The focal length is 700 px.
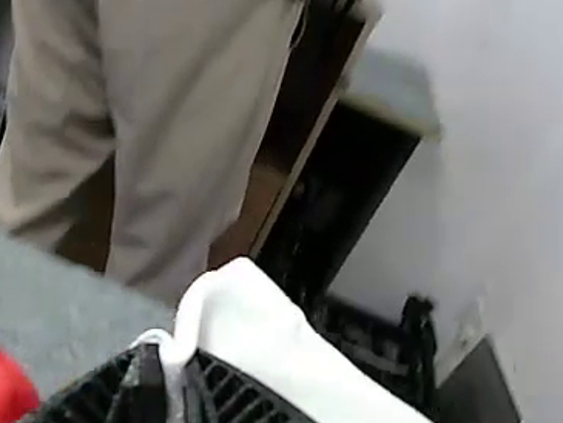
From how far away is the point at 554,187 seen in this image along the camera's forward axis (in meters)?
1.32

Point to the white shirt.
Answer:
(249,324)

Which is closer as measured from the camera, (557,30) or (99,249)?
(99,249)

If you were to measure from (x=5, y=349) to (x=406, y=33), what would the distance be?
1.18m

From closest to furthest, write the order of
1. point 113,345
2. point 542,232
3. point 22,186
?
point 113,345
point 22,186
point 542,232

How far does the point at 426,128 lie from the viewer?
4.043ft

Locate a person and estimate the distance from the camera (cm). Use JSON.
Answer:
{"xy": [142, 77], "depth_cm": 73.9}

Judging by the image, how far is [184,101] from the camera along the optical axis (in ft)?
2.51

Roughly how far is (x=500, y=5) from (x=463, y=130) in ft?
0.81

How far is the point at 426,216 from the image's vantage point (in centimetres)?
156.5

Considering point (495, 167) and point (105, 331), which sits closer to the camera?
point (105, 331)

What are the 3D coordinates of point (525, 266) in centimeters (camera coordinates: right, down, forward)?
(44.1, 10.1, 134.8)

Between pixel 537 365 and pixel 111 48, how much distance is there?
90.0 cm

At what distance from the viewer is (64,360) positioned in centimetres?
57.2

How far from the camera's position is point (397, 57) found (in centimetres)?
153.6

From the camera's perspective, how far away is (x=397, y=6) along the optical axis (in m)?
1.51

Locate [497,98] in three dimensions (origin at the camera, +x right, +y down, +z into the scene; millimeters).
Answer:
(422, -222, 1461)

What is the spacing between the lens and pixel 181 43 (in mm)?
719

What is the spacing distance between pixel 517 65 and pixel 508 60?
0.02 metres
